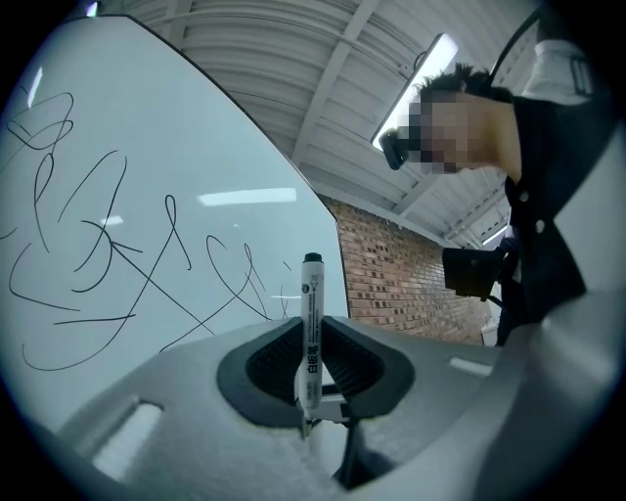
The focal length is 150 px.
**Question:** Please report the distance between the lens and the thin marker at x=309, y=314.
**Answer:** Looks like 0.100 m.

**Question:** Is the spot at x=226, y=153 or is the spot at x=327, y=203 the farther one from the camera?
**Answer:** The spot at x=327, y=203, I'd say.

**Question:** How far from the camera would you say the spot at x=187, y=181 is?
**Answer:** 0.152 m, roughly.

**Question:** Check whether the distance from the camera to the spot at x=225, y=194 is below 0.28 m.
**Answer:** yes

**Question:** does the camera sit more than 3.5 m from the spot at x=441, y=204
**Answer:** no

**Question:** Where along the depth axis is the spot at x=344, y=232, counting from the camera?
**Answer:** Maybe 1.402 m.

